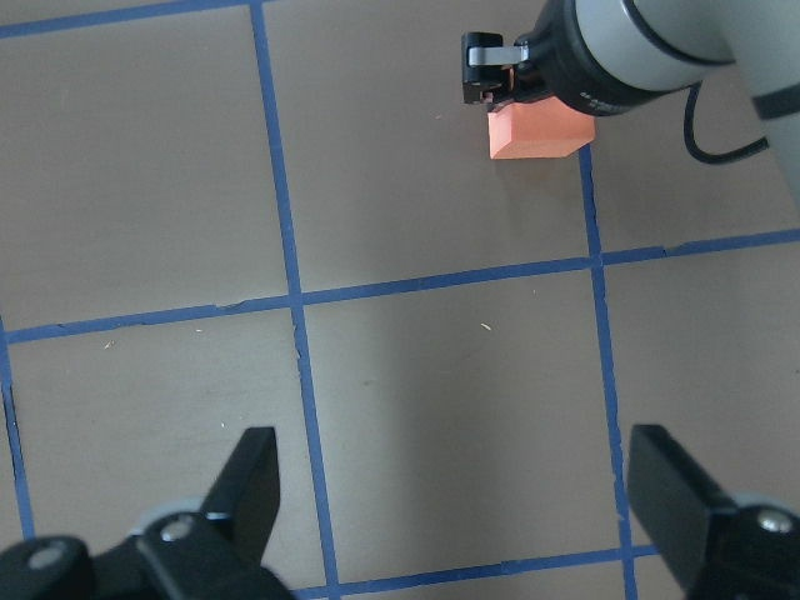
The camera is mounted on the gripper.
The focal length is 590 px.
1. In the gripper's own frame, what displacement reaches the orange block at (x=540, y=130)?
right: 7.1 centimetres, up: 10.0 centimetres, forward: 26.7 centimetres
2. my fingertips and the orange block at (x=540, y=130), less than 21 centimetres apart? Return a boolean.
false
